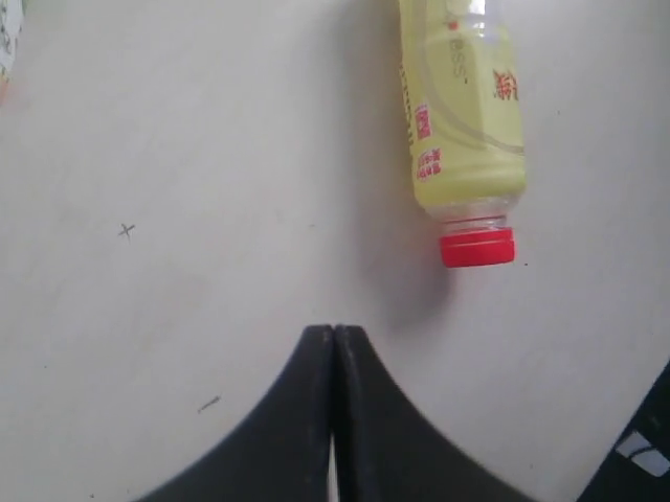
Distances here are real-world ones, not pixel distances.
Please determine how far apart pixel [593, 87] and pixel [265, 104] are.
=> 9 in
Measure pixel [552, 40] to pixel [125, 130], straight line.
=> 11 in
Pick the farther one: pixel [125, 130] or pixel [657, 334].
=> pixel [657, 334]
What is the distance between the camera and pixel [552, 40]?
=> 14 in
